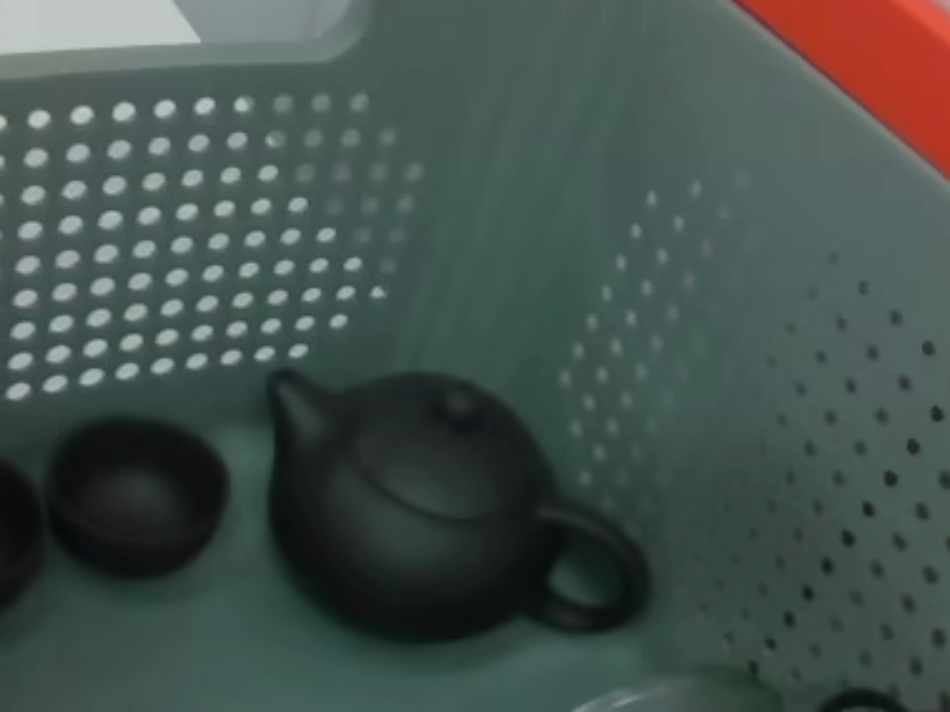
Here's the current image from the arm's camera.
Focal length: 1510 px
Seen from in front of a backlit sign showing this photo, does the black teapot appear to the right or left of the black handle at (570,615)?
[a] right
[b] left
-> b
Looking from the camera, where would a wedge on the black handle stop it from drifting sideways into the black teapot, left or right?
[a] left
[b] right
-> a
